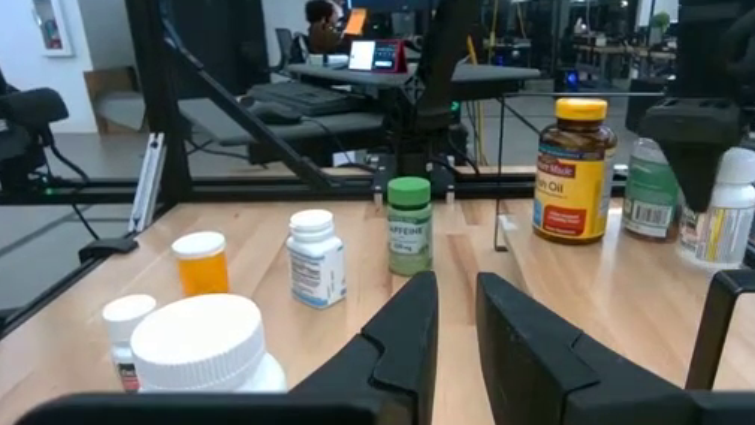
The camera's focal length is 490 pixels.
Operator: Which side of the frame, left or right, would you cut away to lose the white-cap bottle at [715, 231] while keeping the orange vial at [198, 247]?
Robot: right
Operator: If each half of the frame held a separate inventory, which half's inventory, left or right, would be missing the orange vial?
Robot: right
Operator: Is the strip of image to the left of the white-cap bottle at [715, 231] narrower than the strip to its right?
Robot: no
